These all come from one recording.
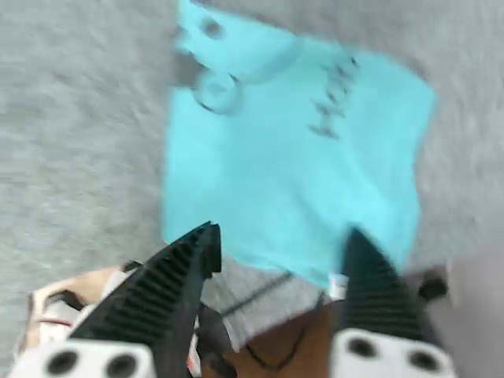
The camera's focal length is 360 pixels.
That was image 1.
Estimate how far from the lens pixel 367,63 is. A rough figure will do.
23 cm

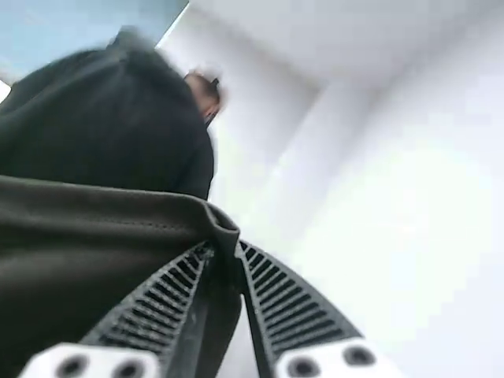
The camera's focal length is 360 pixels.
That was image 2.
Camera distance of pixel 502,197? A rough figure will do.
75 cm

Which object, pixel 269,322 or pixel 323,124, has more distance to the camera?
pixel 323,124

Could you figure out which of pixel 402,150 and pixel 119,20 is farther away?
pixel 119,20

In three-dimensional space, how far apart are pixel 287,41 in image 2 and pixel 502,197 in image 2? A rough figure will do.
138 cm

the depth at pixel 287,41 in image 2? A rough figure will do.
185 cm

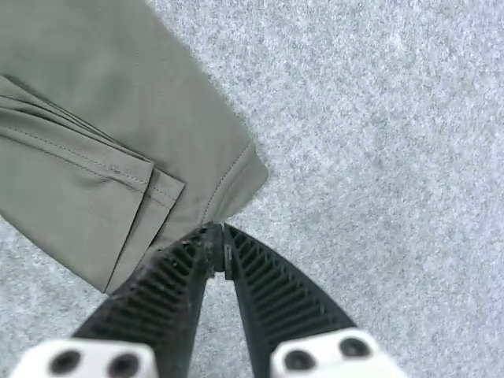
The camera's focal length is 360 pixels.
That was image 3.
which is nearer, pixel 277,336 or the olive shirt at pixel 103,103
pixel 277,336

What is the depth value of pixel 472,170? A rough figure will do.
30 cm

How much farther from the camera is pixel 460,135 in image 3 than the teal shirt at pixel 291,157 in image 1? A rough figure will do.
5 cm

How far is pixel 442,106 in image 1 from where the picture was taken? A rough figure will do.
25 cm

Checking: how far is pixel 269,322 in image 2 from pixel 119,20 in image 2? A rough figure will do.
234 cm

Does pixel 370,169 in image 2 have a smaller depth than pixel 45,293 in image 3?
no

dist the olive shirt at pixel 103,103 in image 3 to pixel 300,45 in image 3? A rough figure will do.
13 cm

